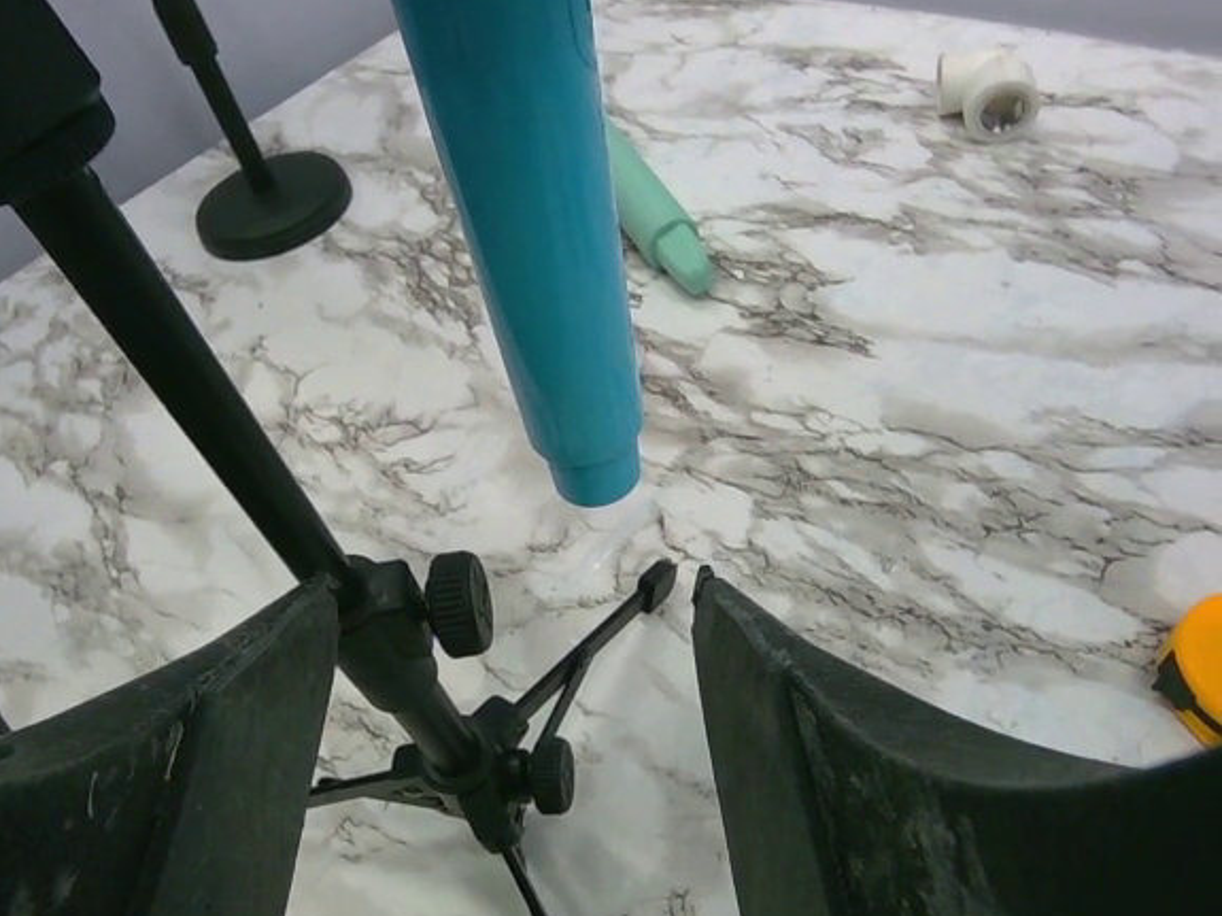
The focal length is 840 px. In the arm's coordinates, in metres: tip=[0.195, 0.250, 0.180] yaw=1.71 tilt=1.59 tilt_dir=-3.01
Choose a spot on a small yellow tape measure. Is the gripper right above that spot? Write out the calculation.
Small yellow tape measure: at (1191, 655)
Spot straight below the gripper: (624, 882)
Offset right in the image ≈ 0.188 m
Offset up in the image ≈ 0.049 m
Image right, in the arm's axes = (cos(yaw), sin(yaw)) = (cos(1.71), sin(1.71)) = (-0.139, 0.990)
Image up, in the arm's axes = (-sin(yaw), cos(yaw)) = (-0.990, -0.139)
Move = offset right × image right + offset up × image up = 0.188 × (-0.139, 0.990) + 0.049 × (-0.990, -0.139) = (-0.075, 0.179) m
Goal = tip + move = (0.195, 0.250) + (-0.075, 0.179) = (0.120, 0.429) m
Distance to move = √((-0.075)² + 0.179²) = 0.194 m
Lined up (within 0.02 m)? 0.194 ≥ 0.02, so no
